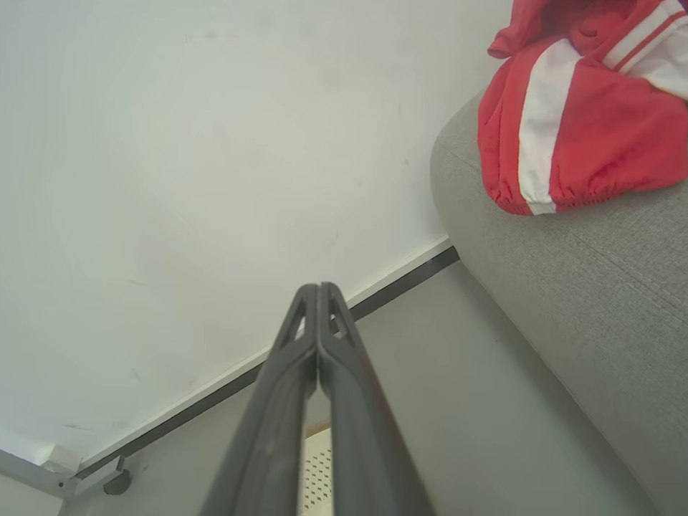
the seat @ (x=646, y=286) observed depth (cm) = 21
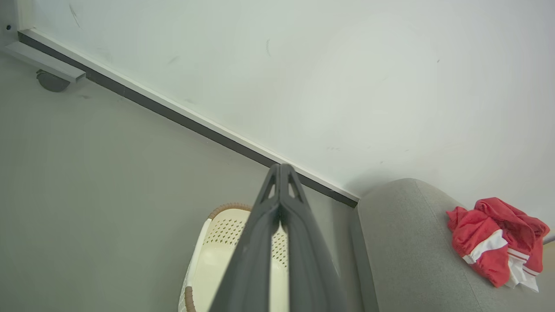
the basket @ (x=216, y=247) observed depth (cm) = 49
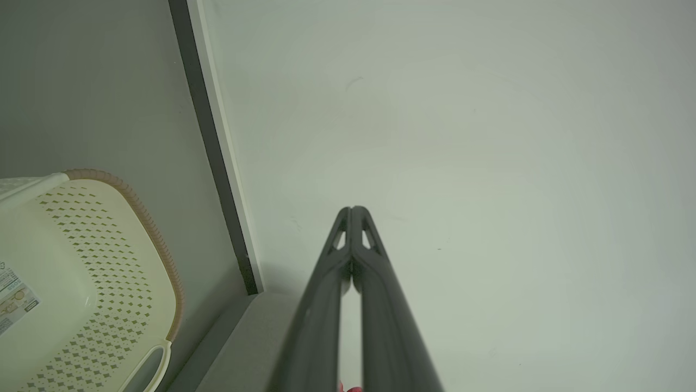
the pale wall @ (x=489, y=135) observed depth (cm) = 35
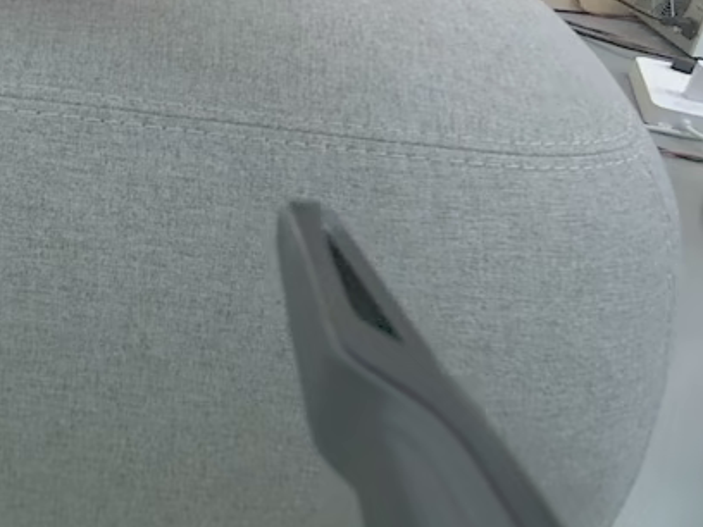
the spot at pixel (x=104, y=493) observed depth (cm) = 28
